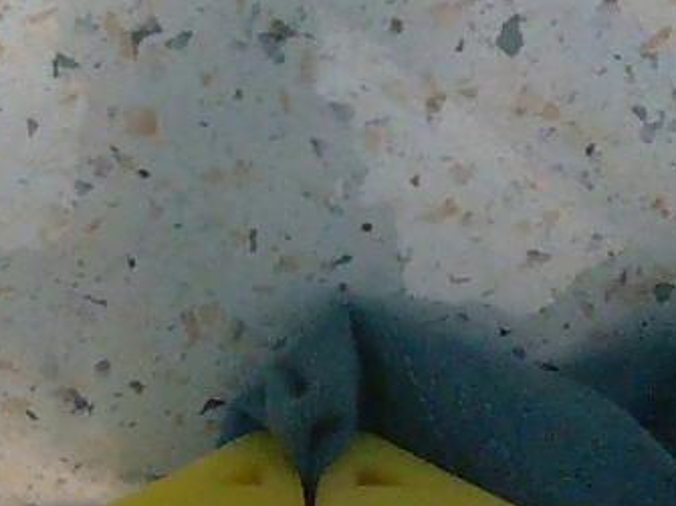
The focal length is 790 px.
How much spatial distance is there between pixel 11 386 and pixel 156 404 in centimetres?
1.7

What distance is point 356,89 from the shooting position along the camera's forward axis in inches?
3.50

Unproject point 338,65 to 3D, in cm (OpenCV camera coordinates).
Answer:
(0.0, -2.1, 8.8)

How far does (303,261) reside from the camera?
0.093 m

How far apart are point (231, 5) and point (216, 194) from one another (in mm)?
21

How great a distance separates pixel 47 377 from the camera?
9.1 centimetres

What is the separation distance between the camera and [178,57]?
8.4 cm

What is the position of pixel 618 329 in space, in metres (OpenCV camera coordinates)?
(0.036, 0.010, 0.103)

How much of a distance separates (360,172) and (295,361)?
23 millimetres

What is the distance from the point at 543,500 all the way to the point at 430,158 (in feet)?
0.129

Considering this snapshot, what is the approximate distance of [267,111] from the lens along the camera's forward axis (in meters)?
0.088

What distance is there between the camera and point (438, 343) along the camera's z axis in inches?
3.78

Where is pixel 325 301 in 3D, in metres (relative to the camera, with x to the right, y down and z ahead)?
(-0.002, 0.006, 0.094)

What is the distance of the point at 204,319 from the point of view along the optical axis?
0.303 ft

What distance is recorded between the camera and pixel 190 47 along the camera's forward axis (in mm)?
84

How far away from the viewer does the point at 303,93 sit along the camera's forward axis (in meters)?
0.088

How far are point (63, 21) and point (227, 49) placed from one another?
1.8 cm
